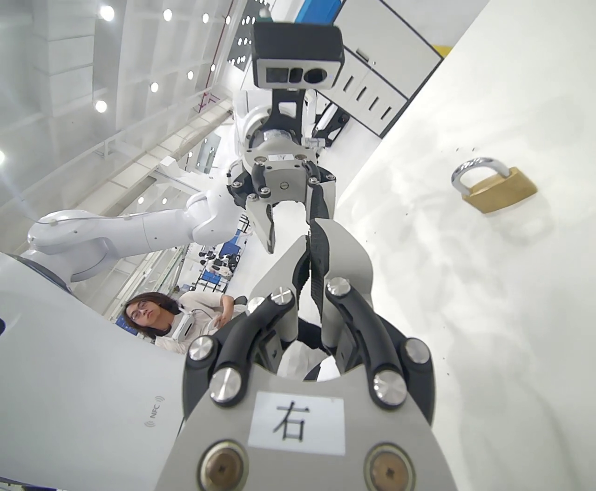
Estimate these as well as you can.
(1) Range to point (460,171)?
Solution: 170 mm.
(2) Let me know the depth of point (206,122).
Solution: 5531 mm.
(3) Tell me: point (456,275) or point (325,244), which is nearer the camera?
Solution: Point (325,244).
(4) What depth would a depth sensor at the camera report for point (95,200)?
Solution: 3839 mm.
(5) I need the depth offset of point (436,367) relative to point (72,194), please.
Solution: -3381 mm.
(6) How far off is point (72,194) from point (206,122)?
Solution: 3307 mm.
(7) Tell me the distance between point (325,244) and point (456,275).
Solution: 164 mm.
